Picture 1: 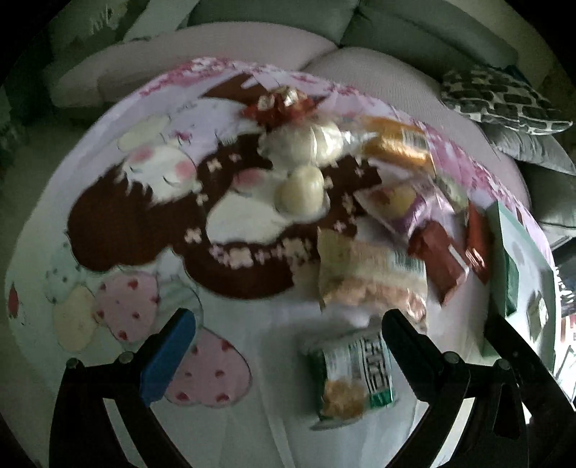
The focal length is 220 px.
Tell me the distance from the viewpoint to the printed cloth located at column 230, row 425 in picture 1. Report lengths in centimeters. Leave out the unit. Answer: 11.4
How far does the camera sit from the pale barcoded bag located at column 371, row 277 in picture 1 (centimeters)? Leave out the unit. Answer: 13.6
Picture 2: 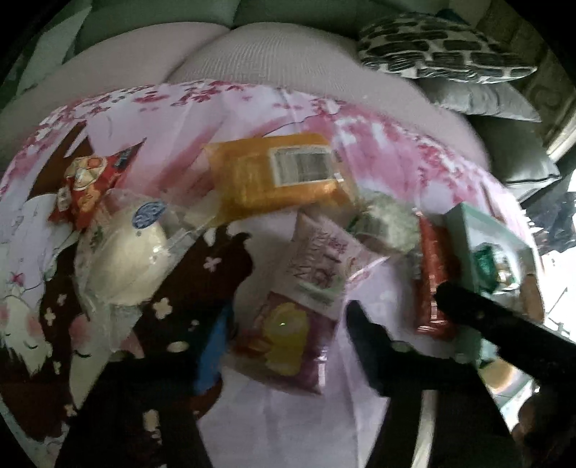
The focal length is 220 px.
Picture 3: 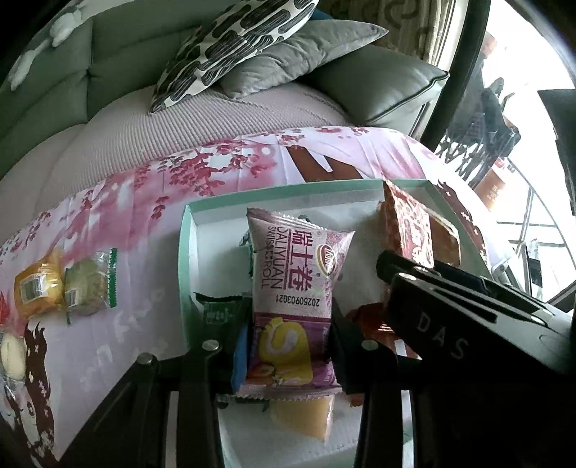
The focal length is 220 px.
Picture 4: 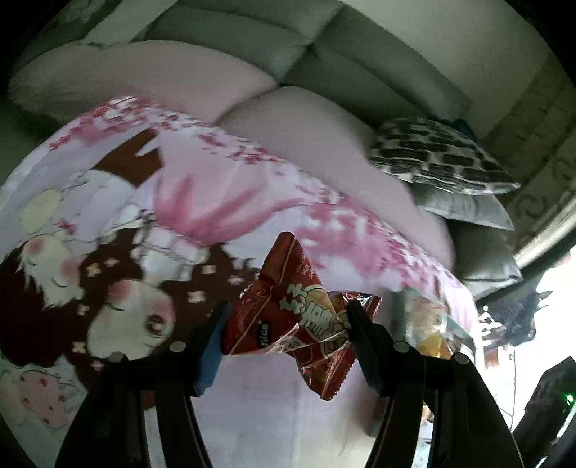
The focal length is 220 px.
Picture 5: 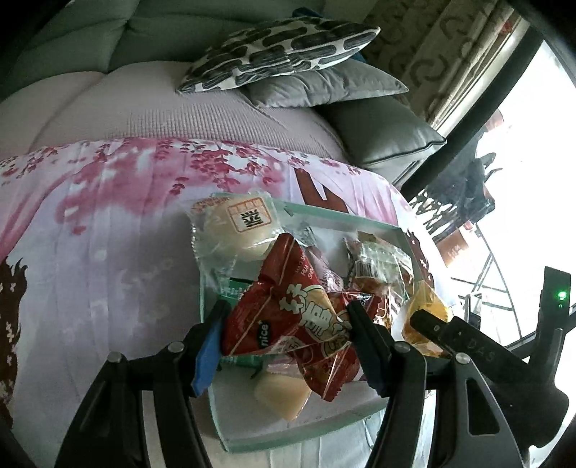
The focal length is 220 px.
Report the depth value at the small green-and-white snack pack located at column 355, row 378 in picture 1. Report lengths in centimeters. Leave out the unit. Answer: 11.9
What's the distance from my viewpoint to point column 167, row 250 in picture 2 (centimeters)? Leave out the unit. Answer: 9.7
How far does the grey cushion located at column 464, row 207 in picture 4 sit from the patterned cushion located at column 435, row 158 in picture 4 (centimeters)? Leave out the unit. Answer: 18.6
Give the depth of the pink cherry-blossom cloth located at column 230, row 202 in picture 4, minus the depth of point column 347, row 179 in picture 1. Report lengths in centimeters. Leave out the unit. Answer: 4.8
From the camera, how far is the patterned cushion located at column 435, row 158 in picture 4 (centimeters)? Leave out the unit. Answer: 42.5
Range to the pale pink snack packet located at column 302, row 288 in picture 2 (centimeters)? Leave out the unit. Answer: 10.5
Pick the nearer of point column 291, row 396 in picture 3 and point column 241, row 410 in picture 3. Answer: point column 291, row 396 in picture 3
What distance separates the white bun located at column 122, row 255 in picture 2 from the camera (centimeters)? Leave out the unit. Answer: 8.2
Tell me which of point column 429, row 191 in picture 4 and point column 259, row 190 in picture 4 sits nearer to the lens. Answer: point column 259, row 190 in picture 4
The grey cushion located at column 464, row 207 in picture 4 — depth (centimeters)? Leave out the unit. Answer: 48.0
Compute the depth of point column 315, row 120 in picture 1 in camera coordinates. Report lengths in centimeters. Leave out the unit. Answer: 17.7
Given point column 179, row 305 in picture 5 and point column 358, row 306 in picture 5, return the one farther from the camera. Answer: point column 179, row 305 in picture 5
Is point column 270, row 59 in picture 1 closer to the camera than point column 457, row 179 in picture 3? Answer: No.
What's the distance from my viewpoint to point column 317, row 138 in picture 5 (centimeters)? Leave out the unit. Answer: 44.7
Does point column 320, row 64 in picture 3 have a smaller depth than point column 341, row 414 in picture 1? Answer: No.
